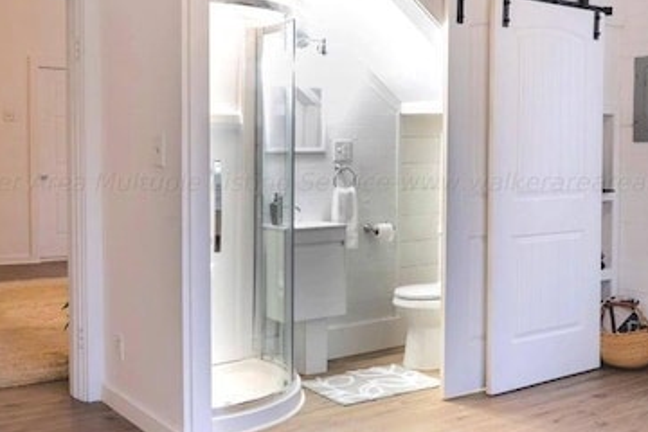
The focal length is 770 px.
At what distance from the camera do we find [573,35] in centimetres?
413

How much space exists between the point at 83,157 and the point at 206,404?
1.31m

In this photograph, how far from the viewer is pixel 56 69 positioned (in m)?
8.04

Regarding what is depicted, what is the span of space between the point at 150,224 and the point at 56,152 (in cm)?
536

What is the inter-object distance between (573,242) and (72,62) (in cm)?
276

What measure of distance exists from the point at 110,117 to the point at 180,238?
0.86m

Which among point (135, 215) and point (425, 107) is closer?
point (135, 215)

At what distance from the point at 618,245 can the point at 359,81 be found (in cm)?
183

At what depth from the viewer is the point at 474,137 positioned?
3.84m

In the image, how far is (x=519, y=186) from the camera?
397 cm

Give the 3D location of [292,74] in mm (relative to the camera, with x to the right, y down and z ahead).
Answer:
(-162, -723, 3899)

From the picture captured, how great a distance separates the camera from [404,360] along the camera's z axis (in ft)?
14.6

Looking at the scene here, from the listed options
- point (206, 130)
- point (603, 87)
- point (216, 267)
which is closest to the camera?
point (206, 130)

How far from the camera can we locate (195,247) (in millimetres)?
3016

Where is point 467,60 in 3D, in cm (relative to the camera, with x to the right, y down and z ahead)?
(70, -77, 377)

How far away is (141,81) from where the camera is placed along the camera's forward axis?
325cm

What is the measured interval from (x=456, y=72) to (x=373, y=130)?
98 cm

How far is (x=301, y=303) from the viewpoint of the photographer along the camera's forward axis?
4.16 meters

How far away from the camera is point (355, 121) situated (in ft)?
15.0

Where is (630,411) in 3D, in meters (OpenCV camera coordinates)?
(1.44, 0.92, 3.72)

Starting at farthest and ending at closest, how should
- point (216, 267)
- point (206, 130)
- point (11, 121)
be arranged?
point (11, 121), point (216, 267), point (206, 130)

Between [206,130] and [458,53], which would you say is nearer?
[206,130]

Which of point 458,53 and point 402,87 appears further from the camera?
point 402,87
